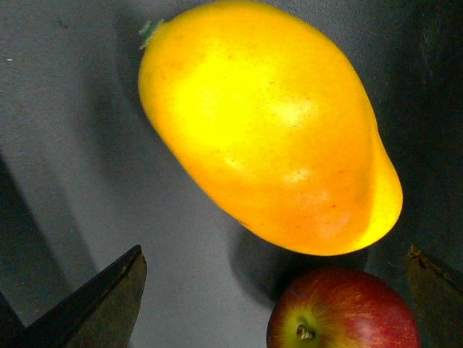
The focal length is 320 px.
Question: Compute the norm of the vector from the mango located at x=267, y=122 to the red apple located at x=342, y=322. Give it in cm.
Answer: Roughly 9.8cm

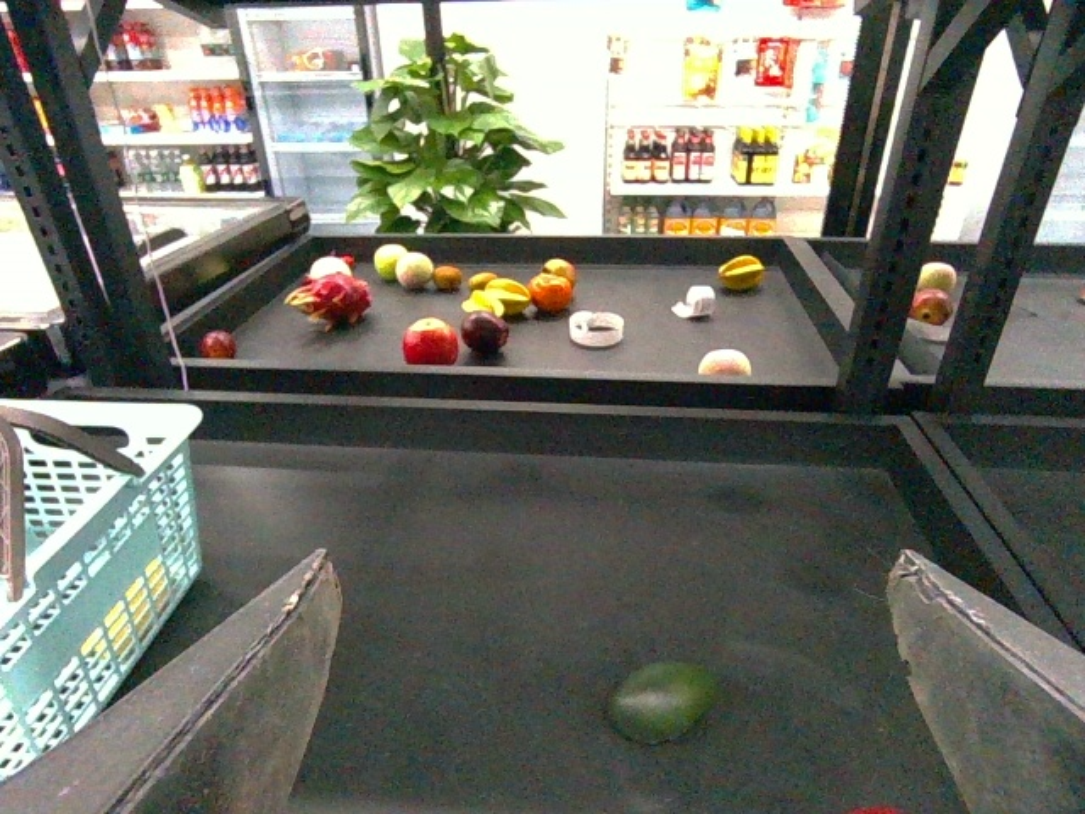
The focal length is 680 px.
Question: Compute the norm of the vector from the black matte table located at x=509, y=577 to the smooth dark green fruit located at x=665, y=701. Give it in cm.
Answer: Roughly 23.1cm

